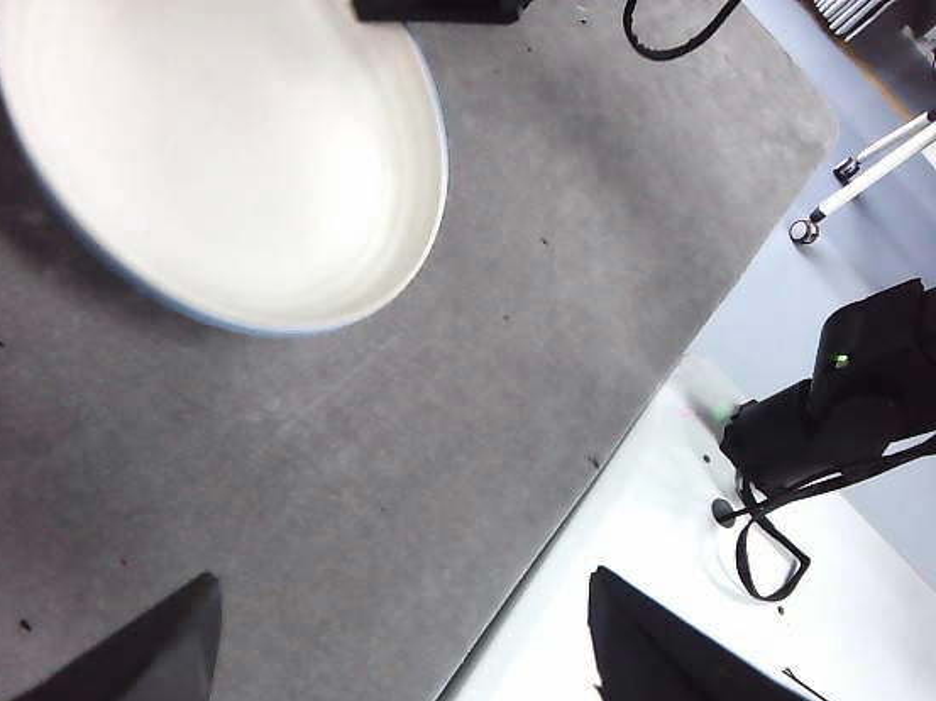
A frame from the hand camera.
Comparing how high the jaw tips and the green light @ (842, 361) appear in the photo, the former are lower.
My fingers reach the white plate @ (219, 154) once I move 103 millimetres to the left, 53 millimetres up and 332 millimetres forward.
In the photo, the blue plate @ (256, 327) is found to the left of the gripper.
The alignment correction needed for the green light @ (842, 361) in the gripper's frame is 264 millimetres to the right and 68 millimetres down.
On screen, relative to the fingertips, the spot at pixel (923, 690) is lower.
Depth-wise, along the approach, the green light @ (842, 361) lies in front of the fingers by 347 millimetres.
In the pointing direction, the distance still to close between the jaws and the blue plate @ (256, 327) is 249 millimetres.
